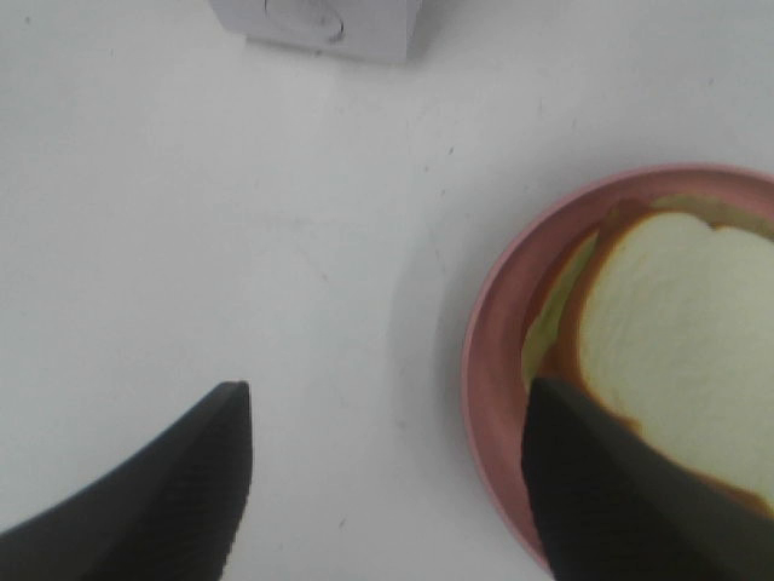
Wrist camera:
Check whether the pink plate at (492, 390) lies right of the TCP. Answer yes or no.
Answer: Yes
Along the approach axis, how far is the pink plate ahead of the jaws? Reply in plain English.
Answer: 0.138 m along the approach axis.
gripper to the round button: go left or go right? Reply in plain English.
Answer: Looks like left.
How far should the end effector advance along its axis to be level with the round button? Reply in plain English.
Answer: About 0.193 m, forward only.
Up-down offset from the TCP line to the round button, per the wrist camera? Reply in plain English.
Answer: I'd say 0.079 m up.
